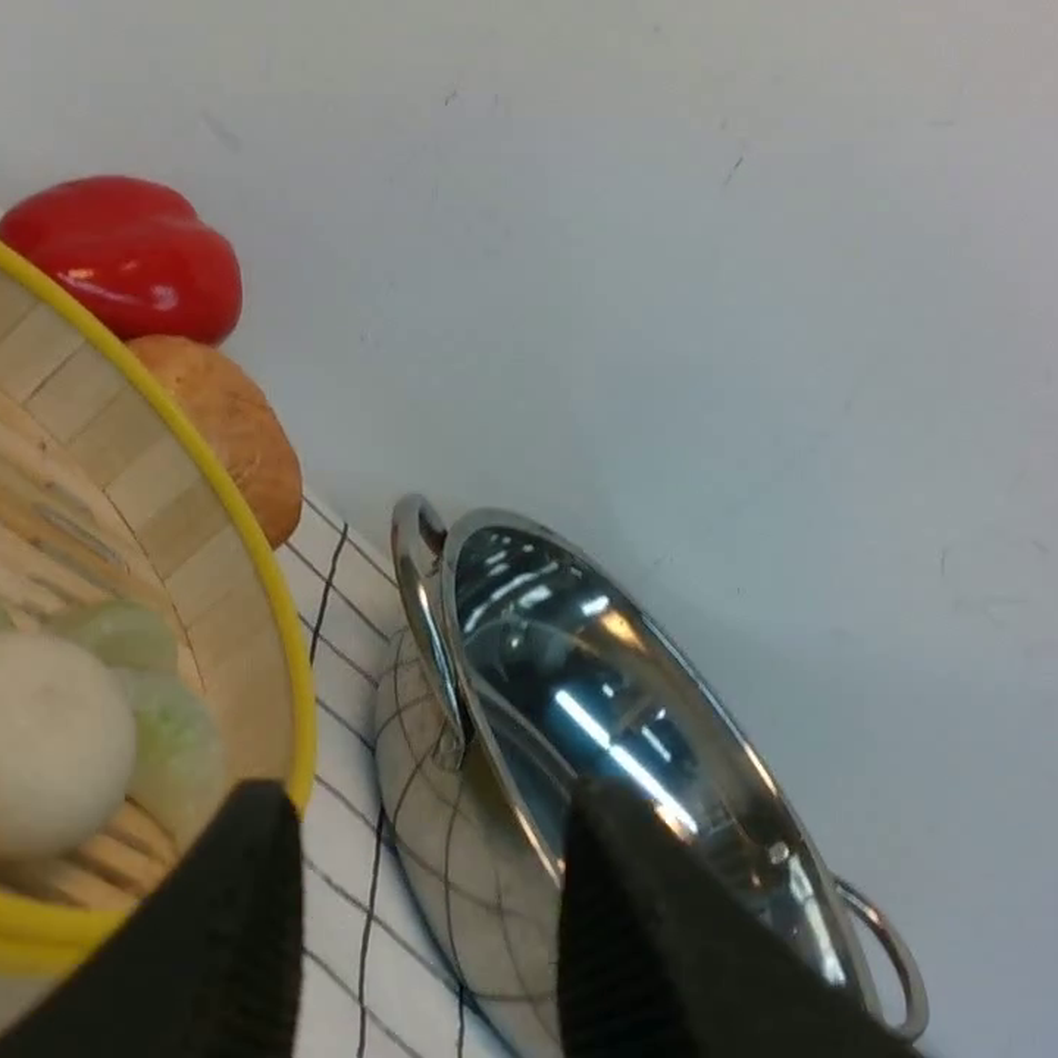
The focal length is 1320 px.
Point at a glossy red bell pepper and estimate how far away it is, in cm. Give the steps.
Pixel: (109, 232)
Edges: (54, 187), (230, 331)
Apparent size = √((230 − 54)² + (331 − 187)²) = 227 px
Physical size ≈ 7.9 cm
Distance = focal length × physical size / apparent size = 1320 × 7.9 / 227 = 45.9 cm
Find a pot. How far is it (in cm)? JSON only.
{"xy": [541, 692], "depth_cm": 60.6}
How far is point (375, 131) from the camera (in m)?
0.530
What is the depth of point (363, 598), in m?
0.581
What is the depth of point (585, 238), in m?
0.551
